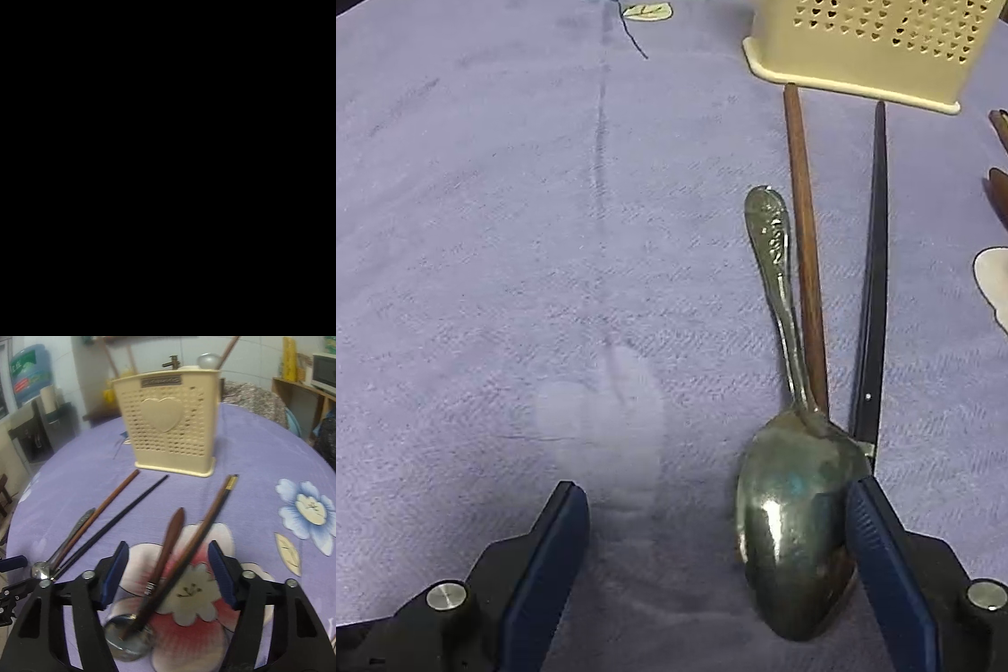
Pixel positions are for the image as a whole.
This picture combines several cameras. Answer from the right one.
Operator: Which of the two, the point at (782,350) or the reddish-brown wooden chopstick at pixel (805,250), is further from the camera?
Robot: reddish-brown wooden chopstick at pixel (805,250)
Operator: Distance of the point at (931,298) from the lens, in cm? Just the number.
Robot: 18.2
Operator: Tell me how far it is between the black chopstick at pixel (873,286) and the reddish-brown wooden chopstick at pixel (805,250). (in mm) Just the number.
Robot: 27
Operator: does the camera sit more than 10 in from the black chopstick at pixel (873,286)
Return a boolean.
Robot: False
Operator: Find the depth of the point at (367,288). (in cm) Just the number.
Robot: 16.2
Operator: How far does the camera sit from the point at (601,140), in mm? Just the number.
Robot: 221
